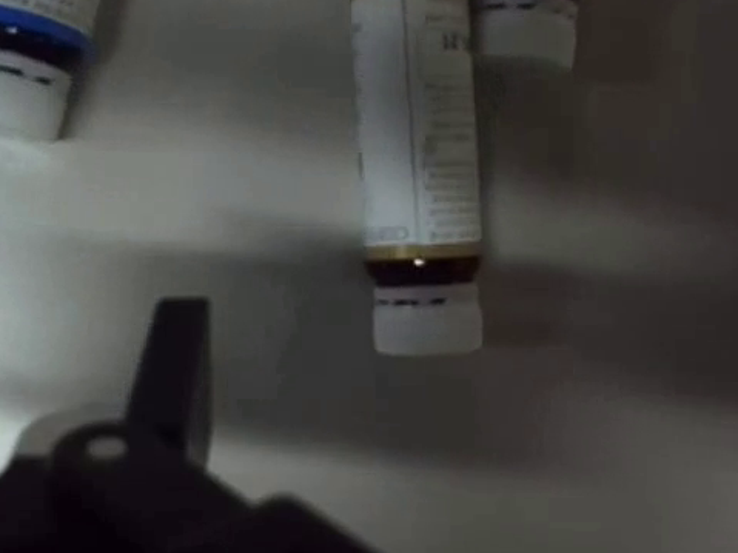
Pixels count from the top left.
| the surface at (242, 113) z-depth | 23.2 centimetres. |
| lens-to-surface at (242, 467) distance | 23.4 centimetres. |
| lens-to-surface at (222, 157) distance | 23.2 centimetres. |
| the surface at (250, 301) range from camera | 23.4 centimetres. |
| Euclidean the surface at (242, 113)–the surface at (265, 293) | 3.8 centimetres. |
